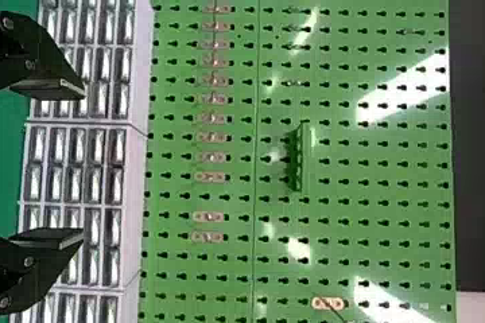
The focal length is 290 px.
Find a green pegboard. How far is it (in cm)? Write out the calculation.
Position in the image: (337, 72)
Edge pixels: (148, 161), (450, 161)
Span in pixels = 450 - 148 = 302 px
True span: about 76.8 cm
Distance from the camera = focal length * true span / span in pixels = 290 * 76.8 / 302 = 73.7 cm
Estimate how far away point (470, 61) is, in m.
0.822
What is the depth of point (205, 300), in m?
0.719
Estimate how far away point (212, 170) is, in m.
0.744
